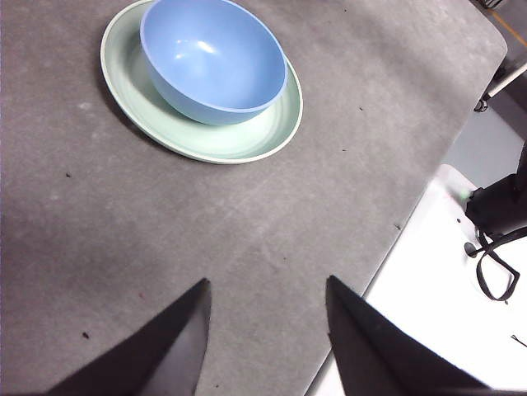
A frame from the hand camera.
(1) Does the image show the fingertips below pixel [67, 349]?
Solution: No
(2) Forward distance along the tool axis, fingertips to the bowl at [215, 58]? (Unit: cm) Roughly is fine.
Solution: Approx. 33 cm
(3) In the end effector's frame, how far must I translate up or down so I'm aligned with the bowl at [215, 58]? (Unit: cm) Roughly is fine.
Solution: Up by 7 cm
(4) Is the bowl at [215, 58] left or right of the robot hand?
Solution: Left
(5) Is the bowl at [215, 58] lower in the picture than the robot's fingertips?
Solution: No
